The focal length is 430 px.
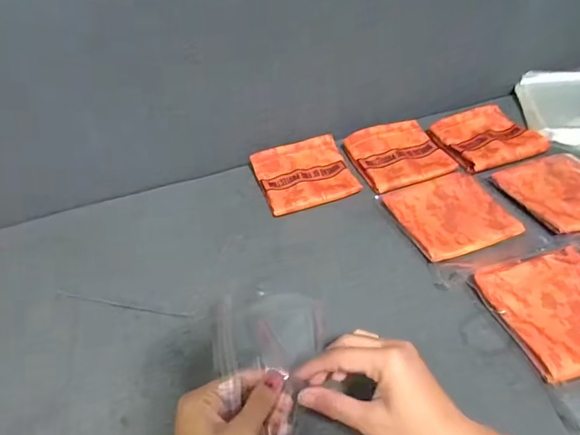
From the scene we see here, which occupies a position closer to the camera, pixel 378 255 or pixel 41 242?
pixel 378 255

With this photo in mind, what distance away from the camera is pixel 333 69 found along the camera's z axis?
2.425 ft

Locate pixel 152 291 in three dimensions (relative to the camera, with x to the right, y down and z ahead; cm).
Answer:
(-15.3, 8.2, 48.0)

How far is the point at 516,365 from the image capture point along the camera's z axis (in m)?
0.382

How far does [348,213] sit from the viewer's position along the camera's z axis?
1.819 feet

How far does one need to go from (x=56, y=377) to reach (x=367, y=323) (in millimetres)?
307

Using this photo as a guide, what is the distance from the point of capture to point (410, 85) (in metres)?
0.686

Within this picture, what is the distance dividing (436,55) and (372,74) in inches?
4.04

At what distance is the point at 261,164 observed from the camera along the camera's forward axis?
0.610 m

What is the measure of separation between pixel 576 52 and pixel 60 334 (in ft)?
2.886

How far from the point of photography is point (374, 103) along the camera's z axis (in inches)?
28.25

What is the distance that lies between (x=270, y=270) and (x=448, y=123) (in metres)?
0.372

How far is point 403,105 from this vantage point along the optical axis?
0.696 meters

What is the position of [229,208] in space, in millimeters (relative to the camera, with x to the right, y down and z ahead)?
(-79, -11, 569)

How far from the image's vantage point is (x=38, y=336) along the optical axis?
1.484ft

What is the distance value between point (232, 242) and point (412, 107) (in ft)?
1.253

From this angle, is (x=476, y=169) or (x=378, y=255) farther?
(x=476, y=169)

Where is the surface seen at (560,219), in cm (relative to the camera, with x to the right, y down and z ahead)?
(30.8, 0.2, 48.9)

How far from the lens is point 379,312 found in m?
0.439

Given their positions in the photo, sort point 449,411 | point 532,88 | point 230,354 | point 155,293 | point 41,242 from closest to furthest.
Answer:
point 449,411 < point 230,354 < point 155,293 < point 41,242 < point 532,88

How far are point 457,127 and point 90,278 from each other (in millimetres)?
552

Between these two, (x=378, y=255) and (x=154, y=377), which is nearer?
(x=154, y=377)

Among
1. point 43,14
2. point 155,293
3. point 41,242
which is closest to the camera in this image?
point 155,293
